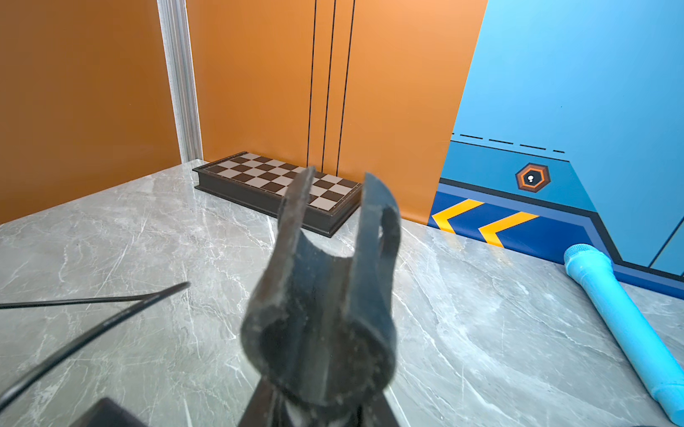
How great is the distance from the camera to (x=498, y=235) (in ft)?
1.775

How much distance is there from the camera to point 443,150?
0.519m

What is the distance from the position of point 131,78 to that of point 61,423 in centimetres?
59.0

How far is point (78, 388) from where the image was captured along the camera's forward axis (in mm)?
220

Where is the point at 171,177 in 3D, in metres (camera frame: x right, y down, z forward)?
(-0.373, -0.074, 0.588)

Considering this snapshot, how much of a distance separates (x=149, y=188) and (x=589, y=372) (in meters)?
0.708

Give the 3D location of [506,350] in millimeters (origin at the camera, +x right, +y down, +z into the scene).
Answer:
(176, 138, 319)

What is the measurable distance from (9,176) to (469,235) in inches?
31.43

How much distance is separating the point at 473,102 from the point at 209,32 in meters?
0.550

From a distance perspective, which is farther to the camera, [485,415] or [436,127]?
[436,127]

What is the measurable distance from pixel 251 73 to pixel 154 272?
0.436 metres

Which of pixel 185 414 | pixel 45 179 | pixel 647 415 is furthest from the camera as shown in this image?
pixel 45 179

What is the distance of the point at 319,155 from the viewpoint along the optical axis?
61.3 centimetres

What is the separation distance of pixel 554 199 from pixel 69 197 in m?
0.863

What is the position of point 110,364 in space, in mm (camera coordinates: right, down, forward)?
(-213, 129, 240)

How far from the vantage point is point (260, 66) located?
58.4 centimetres

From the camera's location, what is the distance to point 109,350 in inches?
9.89

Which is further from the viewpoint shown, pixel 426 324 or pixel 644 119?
pixel 644 119

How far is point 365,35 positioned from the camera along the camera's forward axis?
49.3 cm

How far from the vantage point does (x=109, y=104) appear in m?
0.528

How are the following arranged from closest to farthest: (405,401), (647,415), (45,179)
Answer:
(405,401) < (647,415) < (45,179)

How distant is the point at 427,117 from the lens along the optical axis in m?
0.508

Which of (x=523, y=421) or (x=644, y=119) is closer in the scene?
(x=523, y=421)
